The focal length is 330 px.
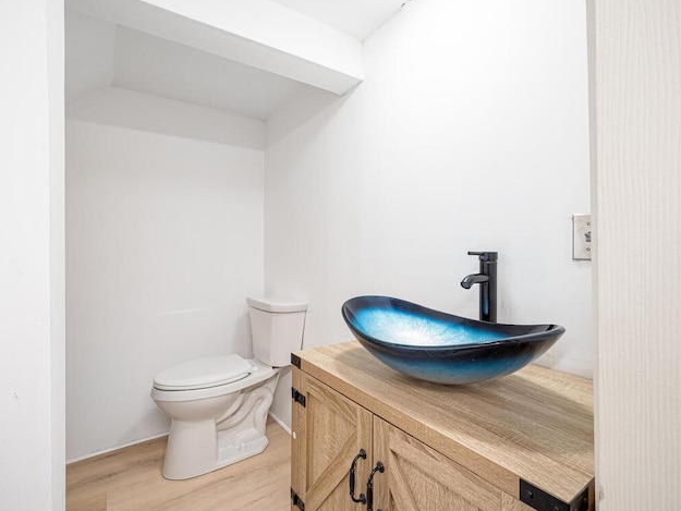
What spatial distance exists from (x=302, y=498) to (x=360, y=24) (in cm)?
185

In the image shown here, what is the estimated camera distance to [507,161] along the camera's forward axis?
40.3 inches

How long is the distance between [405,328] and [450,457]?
55 centimetres

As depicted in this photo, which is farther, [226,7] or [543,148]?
[226,7]

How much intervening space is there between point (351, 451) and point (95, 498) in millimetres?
1551

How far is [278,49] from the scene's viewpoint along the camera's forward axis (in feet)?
4.39

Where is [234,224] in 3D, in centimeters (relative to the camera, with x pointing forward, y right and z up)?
(235, -76, 22)

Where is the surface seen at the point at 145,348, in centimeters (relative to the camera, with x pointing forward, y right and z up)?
(205, -122, -58)

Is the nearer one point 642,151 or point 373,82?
point 642,151

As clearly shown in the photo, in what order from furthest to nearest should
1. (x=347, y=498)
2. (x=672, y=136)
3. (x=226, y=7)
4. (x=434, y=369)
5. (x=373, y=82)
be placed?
(x=373, y=82) → (x=226, y=7) → (x=347, y=498) → (x=434, y=369) → (x=672, y=136)

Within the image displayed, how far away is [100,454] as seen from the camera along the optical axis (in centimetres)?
190

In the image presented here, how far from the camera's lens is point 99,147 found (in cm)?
190

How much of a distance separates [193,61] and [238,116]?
2.06ft

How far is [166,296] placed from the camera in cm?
211

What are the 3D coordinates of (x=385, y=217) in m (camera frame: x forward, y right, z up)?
(1.44, 0.20, 0.17)

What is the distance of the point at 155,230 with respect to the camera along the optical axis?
6.79ft

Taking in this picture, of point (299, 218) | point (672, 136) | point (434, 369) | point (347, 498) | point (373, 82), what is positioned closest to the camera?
point (672, 136)

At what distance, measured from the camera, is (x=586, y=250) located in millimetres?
847

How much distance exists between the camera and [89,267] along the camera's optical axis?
1.88m

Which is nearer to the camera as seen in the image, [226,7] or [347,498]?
[347,498]

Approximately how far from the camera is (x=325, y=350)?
3.67 ft

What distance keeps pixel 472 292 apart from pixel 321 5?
129 cm

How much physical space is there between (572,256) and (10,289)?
4.51 feet
